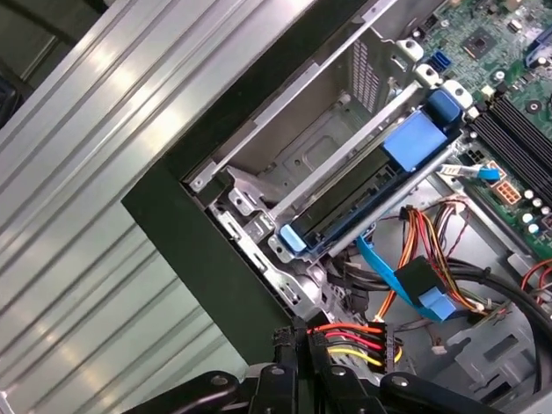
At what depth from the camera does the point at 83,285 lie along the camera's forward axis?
16.10 inches

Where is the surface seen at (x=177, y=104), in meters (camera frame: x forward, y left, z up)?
(0.386, 0.109, 0.114)

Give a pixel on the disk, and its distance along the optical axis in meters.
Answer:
[361, 198], 0.193 meters

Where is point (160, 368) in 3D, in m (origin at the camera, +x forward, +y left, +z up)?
(0.387, 0.130, -0.182)

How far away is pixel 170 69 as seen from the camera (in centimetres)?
38.9

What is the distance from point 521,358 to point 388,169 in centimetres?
24.4

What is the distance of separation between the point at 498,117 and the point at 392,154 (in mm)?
178

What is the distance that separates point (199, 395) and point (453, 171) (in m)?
0.245

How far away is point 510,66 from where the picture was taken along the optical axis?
0.302 metres

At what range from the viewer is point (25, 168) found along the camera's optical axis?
0.426 metres

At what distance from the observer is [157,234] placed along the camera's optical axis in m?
0.196

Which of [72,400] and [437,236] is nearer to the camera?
[437,236]

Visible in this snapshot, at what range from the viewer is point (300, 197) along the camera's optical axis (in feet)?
0.659

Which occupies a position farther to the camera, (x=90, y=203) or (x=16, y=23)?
(x=16, y=23)

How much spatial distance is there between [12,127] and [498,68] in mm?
540

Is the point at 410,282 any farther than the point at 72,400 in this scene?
No

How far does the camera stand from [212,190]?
7.65 inches

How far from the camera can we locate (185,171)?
7.60 inches
